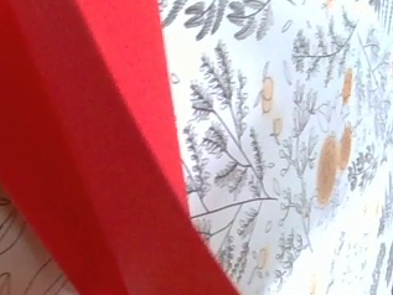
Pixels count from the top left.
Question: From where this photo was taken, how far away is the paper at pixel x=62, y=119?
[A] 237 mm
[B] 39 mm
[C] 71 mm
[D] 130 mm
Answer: C

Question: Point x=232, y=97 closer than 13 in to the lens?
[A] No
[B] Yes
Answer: B

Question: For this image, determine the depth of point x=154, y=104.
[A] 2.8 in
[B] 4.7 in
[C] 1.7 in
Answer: B

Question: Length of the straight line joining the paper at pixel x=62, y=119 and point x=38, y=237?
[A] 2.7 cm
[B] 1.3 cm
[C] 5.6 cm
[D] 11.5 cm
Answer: A

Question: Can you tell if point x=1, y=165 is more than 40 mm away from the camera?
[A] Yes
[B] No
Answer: A

